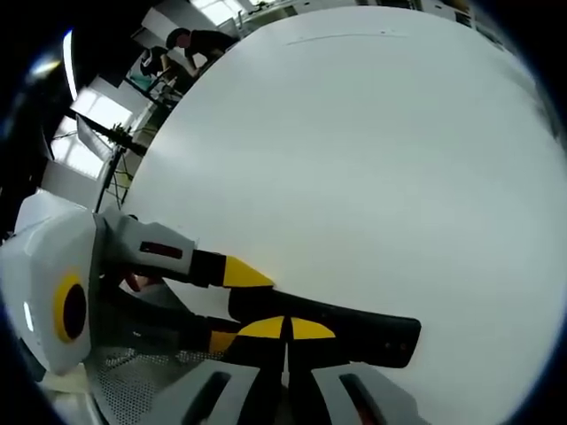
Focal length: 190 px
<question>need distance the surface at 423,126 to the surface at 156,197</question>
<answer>~444 millimetres</answer>
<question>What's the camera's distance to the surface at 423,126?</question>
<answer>~124 millimetres</answer>
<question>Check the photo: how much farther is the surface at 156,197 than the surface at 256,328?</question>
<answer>~229 millimetres</answer>
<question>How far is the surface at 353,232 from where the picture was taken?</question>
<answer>~136 millimetres</answer>
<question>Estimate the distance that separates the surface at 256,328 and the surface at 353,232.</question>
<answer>~96 millimetres</answer>
